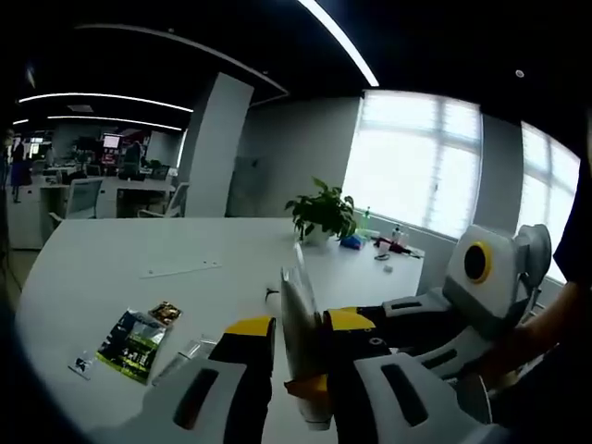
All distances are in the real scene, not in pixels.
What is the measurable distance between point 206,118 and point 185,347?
3.087 m

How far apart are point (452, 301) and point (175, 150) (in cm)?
645.5

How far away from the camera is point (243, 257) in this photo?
28.78 inches

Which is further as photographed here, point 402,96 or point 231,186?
point 231,186

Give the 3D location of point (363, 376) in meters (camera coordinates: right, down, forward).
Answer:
(0.022, 0.053, 0.049)

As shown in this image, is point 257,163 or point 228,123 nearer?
point 228,123

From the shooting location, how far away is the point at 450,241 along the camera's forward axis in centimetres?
179.6

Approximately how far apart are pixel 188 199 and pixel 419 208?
3201 mm

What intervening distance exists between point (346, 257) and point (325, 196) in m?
0.349

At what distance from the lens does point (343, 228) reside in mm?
1068

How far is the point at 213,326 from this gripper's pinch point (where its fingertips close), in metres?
0.329

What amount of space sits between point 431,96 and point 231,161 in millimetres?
3248

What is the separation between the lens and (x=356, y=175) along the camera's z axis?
257.7cm

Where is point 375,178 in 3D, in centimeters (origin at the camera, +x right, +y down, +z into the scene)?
(100.0, -56.9, 241.7)

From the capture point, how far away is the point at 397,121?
216.9cm

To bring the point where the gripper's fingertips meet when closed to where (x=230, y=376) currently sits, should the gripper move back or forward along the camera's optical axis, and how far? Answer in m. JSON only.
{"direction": "back", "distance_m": 0.068}

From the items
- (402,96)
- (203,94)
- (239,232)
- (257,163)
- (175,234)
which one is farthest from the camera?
(257,163)

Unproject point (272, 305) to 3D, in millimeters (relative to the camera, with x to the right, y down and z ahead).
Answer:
(-67, 207, 451)

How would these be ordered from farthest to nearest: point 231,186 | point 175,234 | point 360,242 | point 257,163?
1. point 231,186
2. point 257,163
3. point 360,242
4. point 175,234

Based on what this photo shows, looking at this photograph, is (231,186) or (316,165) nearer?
(316,165)

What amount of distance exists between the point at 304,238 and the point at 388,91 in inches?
100.51

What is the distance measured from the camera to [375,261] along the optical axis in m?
1.030

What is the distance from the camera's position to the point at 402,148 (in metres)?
2.163

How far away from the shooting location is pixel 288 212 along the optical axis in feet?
10.721

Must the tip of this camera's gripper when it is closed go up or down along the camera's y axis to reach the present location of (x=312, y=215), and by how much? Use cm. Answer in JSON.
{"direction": "up", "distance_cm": 8.2}

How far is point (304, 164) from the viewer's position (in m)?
3.067

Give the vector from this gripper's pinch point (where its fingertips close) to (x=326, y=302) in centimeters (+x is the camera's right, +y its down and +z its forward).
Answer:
(8.2, 18.8, 42.3)
